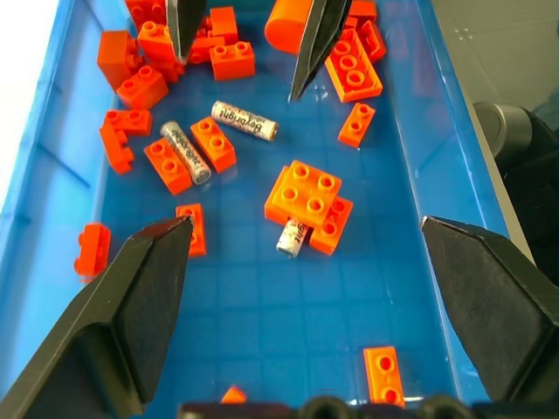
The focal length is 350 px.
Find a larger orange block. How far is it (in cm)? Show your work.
Position in the image: (381, 361)
Endpoints: (368, 380), (399, 375)
Apparent size = sqrt((399 - 368)**2 + (380 - 375)**2) = 31 px
Real size ~ 1.6 cm
Distance from the camera = focal length * real size / apparent size = 350 * 1.6 / 31 = 18.1 cm
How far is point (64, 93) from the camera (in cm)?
19.3
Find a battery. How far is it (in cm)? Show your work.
Position in the image: (249, 122)
Endpoints: (212, 107), (275, 133)
Apparent size = sqrt((275 - 212)**2 + (133 - 107)**2) = 68 px
Real size ~ 4.7 cm
Distance from the camera = focal length * real size / apparent size = 350 * 4.7 / 68 = 24.2 cm
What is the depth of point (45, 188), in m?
0.172
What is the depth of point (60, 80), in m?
0.191
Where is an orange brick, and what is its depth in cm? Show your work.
Position in the image: (171, 170)
Endpoints: (153, 143), (184, 190)
Apparent size = sqrt((184 - 153)**2 + (190 - 143)**2) = 56 px
Real size ~ 3.4 cm
Distance from the camera = focal length * real size / apparent size = 350 * 3.4 / 56 = 21.2 cm
